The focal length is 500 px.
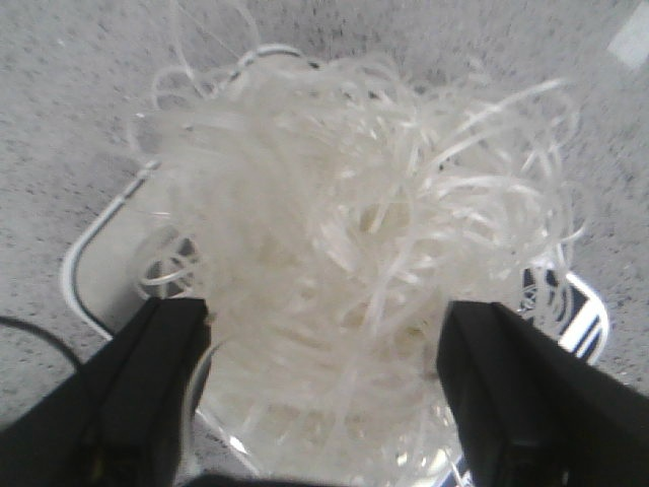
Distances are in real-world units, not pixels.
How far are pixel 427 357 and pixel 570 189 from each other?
149mm

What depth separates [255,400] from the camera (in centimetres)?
15.4

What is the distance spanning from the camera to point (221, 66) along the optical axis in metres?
0.24

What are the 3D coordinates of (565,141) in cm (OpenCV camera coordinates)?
(12.2, -4.0, 25.5)

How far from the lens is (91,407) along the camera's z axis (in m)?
0.07

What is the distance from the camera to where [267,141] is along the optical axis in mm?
185

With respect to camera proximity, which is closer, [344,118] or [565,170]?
[344,118]

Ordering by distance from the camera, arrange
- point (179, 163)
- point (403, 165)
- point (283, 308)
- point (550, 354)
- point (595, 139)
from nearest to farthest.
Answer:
point (550, 354), point (283, 308), point (403, 165), point (179, 163), point (595, 139)

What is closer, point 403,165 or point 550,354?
point 550,354

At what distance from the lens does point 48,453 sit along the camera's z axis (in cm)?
6.5

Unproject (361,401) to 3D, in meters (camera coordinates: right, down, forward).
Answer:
(0.011, 0.053, 0.148)

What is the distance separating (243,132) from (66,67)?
0.357 ft

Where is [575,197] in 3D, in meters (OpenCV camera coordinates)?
(0.125, -0.012, 0.250)

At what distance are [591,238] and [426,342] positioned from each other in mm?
144

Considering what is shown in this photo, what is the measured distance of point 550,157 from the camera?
0.825ft

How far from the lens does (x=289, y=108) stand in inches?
7.68

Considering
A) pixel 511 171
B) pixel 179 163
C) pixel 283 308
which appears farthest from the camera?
pixel 511 171

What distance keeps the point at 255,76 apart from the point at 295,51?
3.1 cm

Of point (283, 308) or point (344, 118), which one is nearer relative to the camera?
point (283, 308)

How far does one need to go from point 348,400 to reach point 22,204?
0.17m

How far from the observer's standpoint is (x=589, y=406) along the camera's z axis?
7.1cm

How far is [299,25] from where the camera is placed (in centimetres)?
25.0

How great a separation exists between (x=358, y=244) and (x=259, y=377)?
51mm
